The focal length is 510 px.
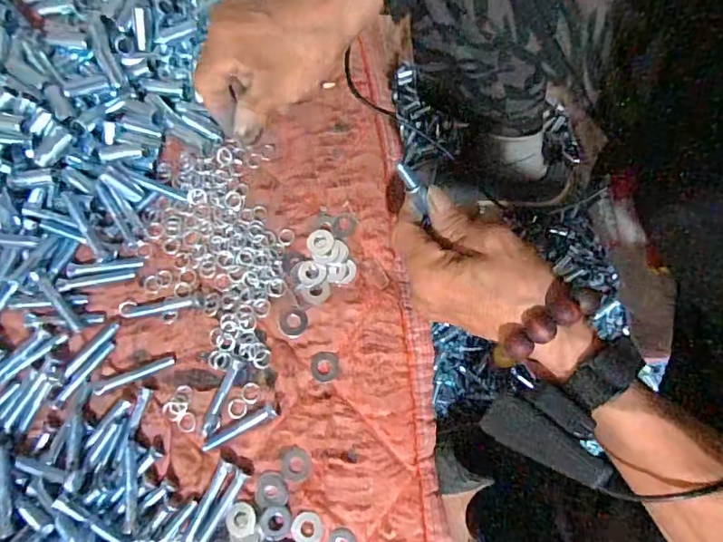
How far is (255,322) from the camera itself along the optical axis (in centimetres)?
38.0

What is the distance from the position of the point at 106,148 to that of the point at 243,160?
4.12 inches

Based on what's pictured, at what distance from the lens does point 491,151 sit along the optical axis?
0.686 m

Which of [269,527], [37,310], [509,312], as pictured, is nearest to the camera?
[509,312]

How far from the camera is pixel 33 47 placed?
40.6 centimetres

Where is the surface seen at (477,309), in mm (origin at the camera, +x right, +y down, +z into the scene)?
(72, 24, 320)

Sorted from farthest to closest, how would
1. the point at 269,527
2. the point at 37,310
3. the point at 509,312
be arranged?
the point at 37,310, the point at 269,527, the point at 509,312

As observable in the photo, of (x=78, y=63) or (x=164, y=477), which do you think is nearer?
(x=164, y=477)

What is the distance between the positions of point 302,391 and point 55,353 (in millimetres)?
183

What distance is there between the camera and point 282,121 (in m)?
0.427

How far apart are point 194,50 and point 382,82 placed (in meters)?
0.160

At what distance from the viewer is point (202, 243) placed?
0.401 m

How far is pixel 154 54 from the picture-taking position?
1.393ft

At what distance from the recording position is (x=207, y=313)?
1.265 ft

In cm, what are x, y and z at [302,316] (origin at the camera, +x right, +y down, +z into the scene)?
(-4.5, 3.4, 38.4)

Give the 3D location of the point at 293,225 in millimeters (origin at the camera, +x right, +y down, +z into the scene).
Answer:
(-54, -36, 407)

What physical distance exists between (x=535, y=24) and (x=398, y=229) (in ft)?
0.804

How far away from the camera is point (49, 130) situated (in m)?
0.390

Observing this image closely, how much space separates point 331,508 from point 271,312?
0.471 ft

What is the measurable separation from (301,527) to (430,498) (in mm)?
91

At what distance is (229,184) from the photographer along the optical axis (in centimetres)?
41.4

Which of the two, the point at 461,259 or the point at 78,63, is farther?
the point at 78,63

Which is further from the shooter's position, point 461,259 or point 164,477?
point 164,477
